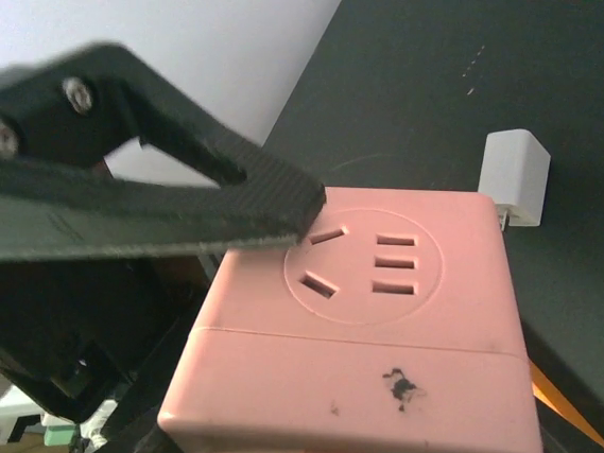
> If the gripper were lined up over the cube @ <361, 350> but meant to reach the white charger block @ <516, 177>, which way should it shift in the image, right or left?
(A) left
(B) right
B
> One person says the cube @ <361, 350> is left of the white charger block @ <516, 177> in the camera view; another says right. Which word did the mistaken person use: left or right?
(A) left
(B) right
B
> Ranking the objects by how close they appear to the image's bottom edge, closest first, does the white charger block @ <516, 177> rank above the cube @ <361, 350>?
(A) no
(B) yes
A
